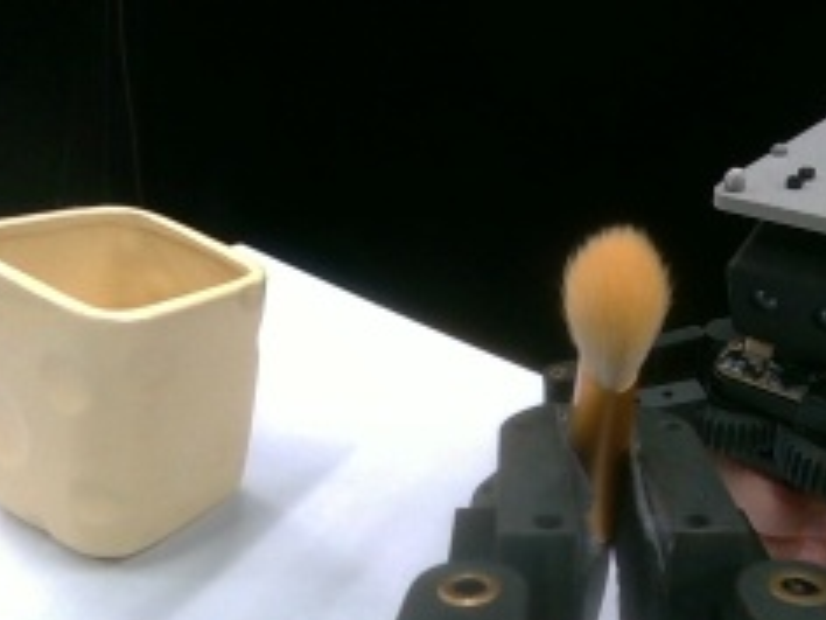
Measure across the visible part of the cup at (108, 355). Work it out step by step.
Actual size ≈ 13.9 cm
Edges: (108, 208), (108, 558)
Size in pixels = 558 - 208 = 350 px
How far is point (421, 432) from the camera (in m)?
0.436
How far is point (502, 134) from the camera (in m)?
0.930
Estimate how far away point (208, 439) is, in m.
0.298
